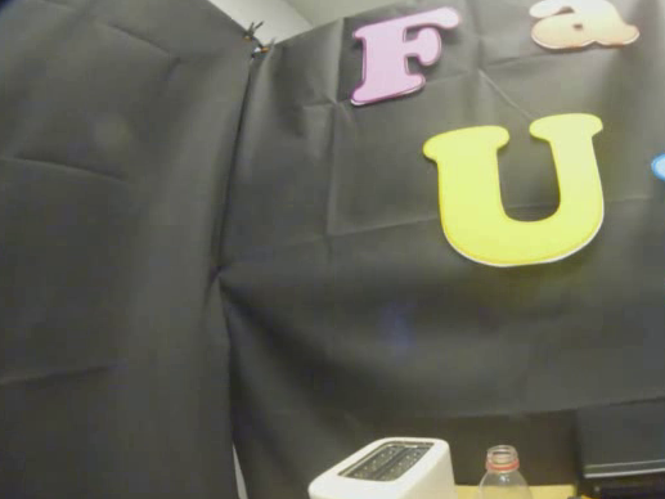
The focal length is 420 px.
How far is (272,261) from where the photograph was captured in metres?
0.882

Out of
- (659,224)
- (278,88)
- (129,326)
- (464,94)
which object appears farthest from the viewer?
(278,88)

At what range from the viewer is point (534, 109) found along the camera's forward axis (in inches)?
28.04

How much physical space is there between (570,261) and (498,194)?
191mm

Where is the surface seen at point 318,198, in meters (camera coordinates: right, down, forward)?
(-0.034, -0.124, 0.890)

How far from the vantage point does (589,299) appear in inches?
22.63

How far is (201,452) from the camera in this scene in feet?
2.284

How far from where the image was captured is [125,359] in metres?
0.658

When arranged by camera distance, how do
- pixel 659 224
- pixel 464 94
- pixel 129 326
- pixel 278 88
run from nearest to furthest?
pixel 659 224 → pixel 129 326 → pixel 464 94 → pixel 278 88

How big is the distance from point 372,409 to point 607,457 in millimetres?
501

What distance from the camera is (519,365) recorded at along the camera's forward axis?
60.8cm

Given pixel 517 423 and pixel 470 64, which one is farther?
pixel 470 64

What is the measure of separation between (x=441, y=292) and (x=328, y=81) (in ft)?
2.263

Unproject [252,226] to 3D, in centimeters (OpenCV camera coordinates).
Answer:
(-18.4, -6.2, 93.2)

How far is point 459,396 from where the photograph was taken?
0.645m

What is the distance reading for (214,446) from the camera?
28.47 inches

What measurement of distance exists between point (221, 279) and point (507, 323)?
609 millimetres

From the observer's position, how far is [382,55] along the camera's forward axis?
0.967m

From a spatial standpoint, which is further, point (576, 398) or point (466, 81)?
point (466, 81)

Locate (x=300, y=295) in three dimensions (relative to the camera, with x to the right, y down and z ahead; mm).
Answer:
(-67, 102, 836)

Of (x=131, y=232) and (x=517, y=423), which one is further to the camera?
(x=131, y=232)

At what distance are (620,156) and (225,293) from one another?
0.852 meters

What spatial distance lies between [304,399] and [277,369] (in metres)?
0.091
